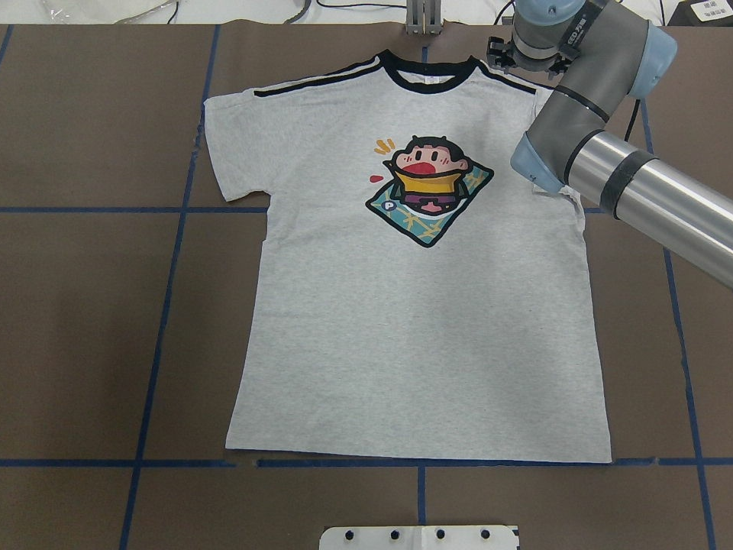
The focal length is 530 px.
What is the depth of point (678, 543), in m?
0.727
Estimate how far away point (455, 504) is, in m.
0.738
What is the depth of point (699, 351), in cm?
81.9
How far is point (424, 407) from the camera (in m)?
0.782
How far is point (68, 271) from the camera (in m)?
0.854
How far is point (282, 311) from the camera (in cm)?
83.0
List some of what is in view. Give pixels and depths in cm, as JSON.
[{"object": "aluminium frame post", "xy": [423, 17], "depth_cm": 99.2}]
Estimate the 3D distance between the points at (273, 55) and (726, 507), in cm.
106.3
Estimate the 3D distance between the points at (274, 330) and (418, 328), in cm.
22.2
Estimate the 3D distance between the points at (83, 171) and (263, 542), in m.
0.685
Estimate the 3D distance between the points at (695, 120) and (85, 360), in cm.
109.2
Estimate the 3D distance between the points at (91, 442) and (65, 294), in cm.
23.8
